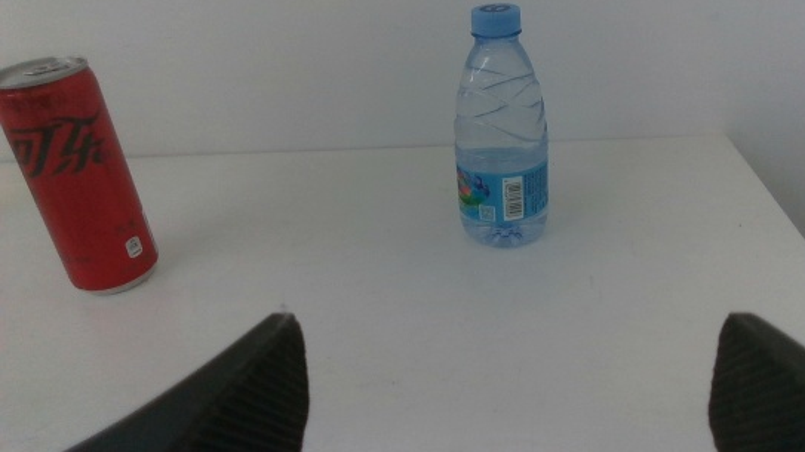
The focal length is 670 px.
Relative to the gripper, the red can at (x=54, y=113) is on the left.
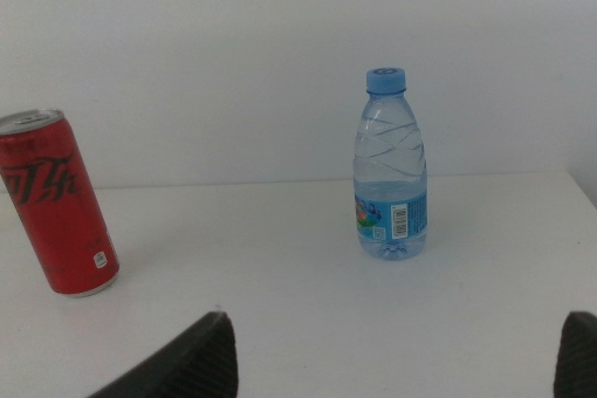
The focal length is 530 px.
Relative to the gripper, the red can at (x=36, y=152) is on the left.
